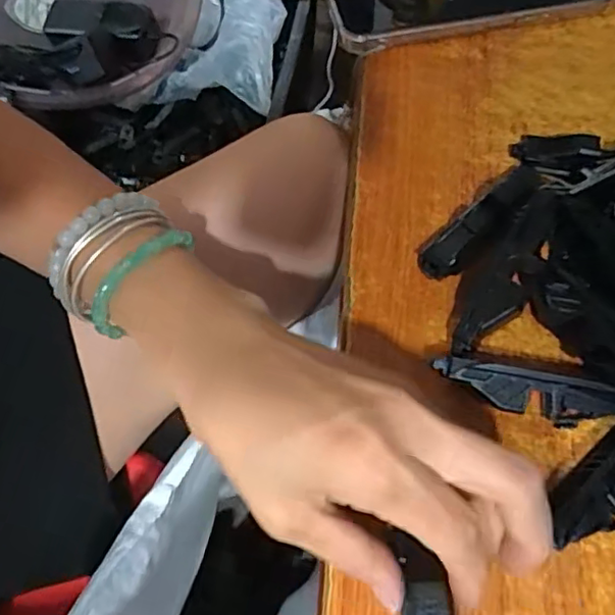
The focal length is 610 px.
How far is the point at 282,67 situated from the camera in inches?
31.48

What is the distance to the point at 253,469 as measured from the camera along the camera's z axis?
0.21 meters

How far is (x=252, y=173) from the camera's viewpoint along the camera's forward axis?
0.34 metres

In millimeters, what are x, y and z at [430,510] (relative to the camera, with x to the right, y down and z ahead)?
(36, 59, 189)

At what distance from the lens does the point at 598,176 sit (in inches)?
11.17

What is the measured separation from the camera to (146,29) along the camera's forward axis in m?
0.68

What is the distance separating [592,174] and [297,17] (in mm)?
616

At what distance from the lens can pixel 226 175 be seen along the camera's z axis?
1.118 feet

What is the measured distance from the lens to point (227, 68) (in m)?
0.71

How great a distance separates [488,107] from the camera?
32.5 centimetres

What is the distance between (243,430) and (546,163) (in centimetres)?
20.3

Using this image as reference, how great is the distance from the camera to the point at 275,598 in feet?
2.32

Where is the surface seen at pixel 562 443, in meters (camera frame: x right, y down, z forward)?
(0.103, 0.054, 0.260)

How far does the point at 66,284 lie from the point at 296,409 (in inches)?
5.08

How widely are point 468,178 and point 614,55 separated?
0.408 feet

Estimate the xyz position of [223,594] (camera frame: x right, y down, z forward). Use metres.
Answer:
(-0.098, 0.322, 0.720)

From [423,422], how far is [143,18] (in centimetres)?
66.4
